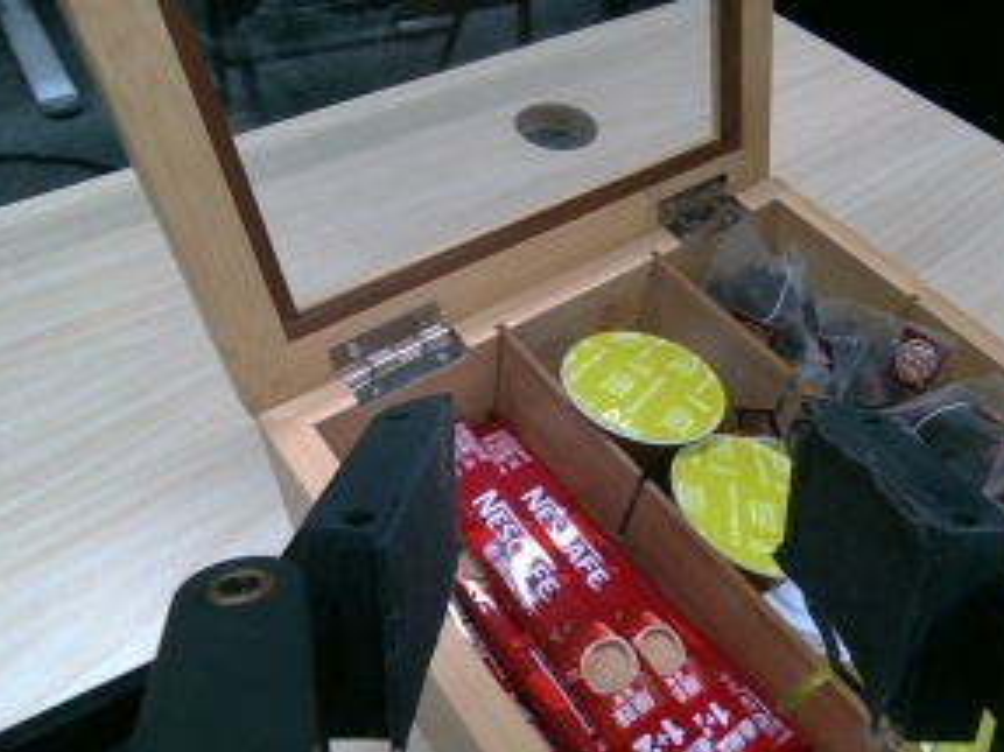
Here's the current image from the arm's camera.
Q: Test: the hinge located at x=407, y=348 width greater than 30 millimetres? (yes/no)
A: no
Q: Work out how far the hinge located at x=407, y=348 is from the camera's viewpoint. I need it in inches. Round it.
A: Somewhere near 9 inches.
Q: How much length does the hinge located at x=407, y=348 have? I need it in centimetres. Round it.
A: Roughly 4 centimetres.
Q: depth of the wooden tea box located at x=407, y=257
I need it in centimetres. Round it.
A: About 24 centimetres from the camera.
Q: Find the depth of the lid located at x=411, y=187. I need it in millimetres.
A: I'd estimate 236 millimetres.
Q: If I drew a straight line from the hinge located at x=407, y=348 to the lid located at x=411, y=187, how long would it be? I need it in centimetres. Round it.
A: Somewhere around 5 centimetres.
